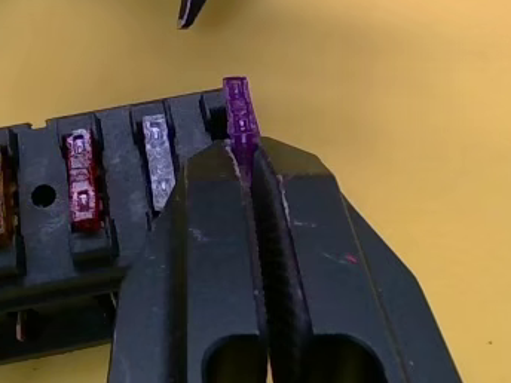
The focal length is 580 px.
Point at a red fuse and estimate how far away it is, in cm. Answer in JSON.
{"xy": [85, 205], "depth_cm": 11.8}
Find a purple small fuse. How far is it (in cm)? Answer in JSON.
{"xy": [241, 118], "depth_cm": 10.8}
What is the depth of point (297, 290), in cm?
6.4
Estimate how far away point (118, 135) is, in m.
0.130
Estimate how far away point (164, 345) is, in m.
0.061
